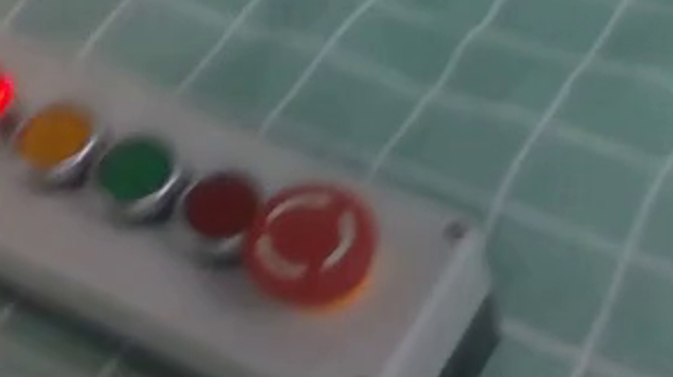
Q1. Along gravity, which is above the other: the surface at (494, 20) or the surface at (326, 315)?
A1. the surface at (326, 315)

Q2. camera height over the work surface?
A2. 41 centimeters

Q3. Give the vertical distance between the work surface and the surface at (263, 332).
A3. 6 centimeters

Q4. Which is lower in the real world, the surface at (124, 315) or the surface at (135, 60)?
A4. the surface at (135, 60)

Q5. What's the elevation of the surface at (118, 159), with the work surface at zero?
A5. 8 centimeters

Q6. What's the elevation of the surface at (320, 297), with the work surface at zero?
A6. 7 centimeters

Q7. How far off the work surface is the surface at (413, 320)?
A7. 6 centimeters

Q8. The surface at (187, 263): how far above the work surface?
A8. 7 centimeters

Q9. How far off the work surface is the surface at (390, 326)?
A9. 6 centimeters

